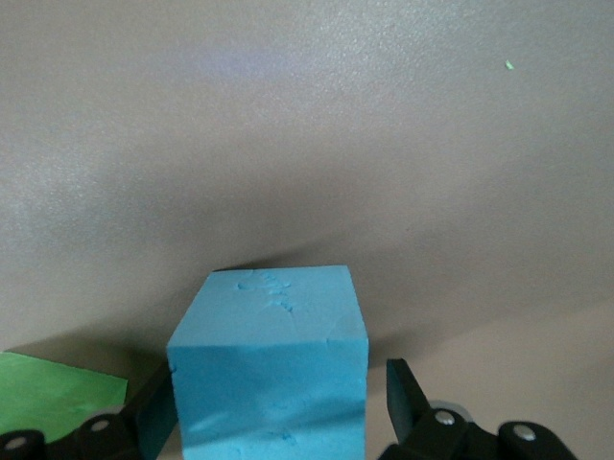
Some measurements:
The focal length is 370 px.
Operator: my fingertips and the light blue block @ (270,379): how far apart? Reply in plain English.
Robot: Approximately 0.053 metres.
